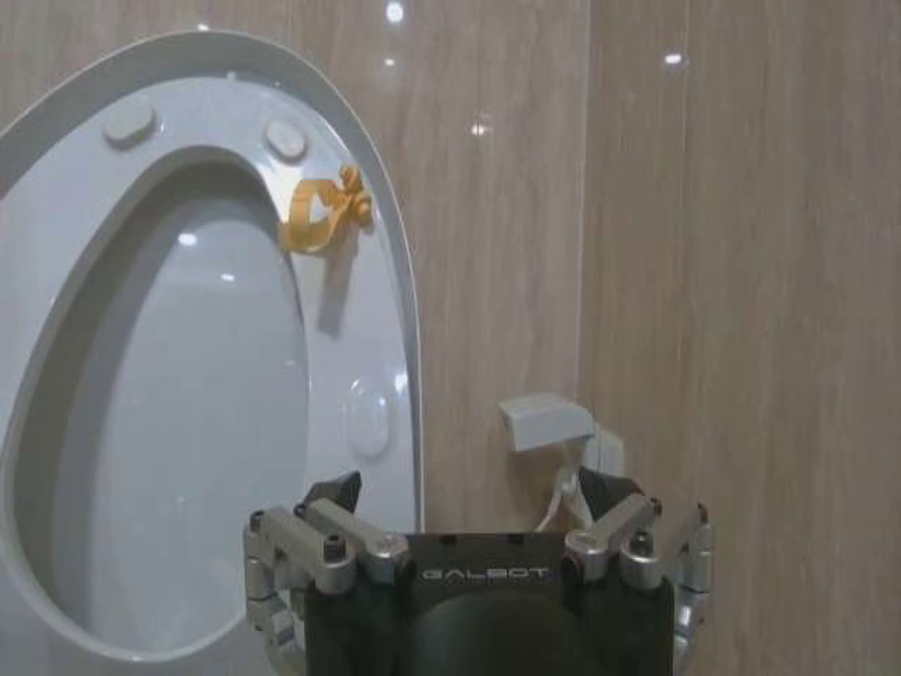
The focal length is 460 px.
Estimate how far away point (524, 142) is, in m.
0.723
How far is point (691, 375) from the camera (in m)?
0.527
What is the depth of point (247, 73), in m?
0.440
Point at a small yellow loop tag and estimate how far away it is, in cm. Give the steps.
Location: (301, 235)
Edges: (278, 228), (367, 191)
Span in the image = √((367 - 278)² + (228 - 191)²) = 96 px
Real span ≈ 7.5 cm
Distance from the camera = focal length · real span / span in the image = 460 · 7.5 / 96 = 35.9 cm
